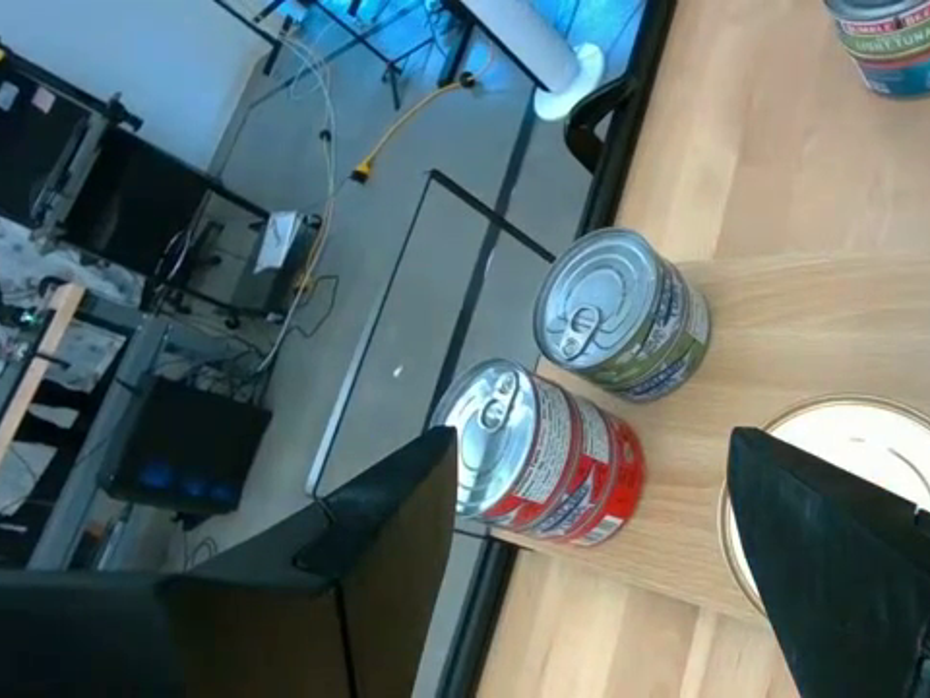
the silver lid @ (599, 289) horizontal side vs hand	right
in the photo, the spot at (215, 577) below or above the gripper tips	below
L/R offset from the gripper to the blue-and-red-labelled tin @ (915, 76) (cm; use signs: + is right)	+21.6
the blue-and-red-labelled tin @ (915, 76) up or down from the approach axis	up
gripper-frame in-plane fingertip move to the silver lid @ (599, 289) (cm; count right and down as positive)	+2.7, +3.0
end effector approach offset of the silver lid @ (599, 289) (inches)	9.7
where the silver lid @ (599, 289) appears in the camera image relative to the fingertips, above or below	above
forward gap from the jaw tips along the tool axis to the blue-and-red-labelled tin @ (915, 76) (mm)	306
